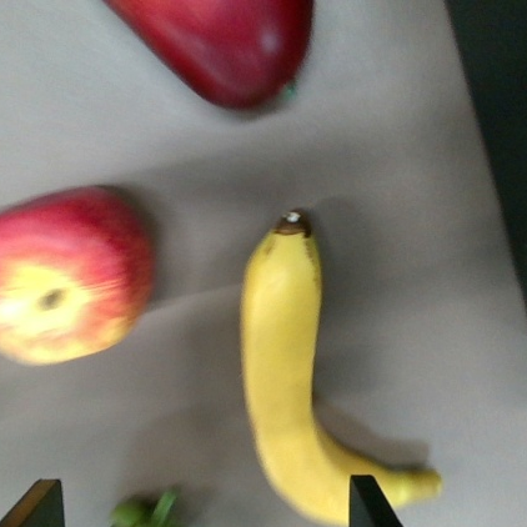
the oblong red-yellow fruit at pixel (x=224, y=44) or the yellow banana at pixel (x=282, y=375) closer to fingers
The yellow banana
